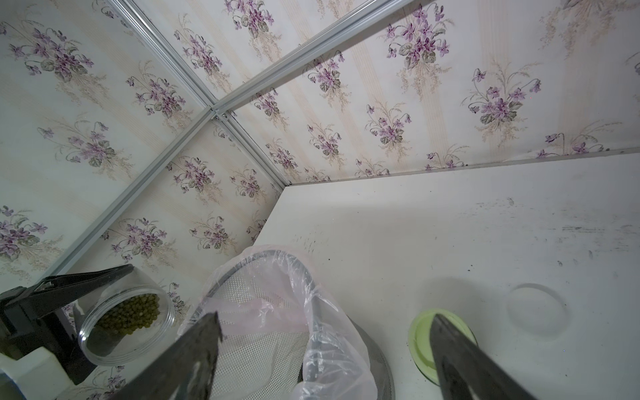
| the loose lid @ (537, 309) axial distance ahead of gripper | 17cm. |
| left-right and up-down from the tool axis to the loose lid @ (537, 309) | Right 32cm; down 20cm. |
